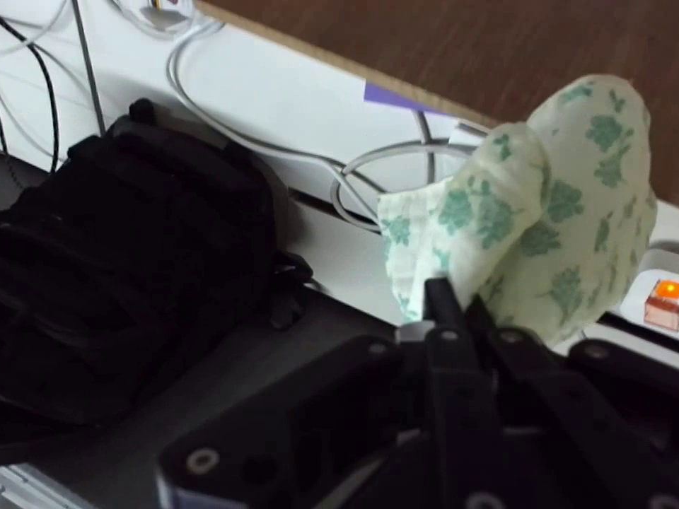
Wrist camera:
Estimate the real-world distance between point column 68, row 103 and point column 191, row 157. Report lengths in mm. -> 292 millimeters
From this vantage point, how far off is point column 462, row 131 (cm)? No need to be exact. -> 55 centimeters
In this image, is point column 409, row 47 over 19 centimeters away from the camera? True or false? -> true
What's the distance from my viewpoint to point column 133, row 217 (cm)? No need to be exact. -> 69 centimeters
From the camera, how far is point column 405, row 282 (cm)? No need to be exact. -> 19 centimeters
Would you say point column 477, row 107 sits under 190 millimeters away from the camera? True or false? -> false
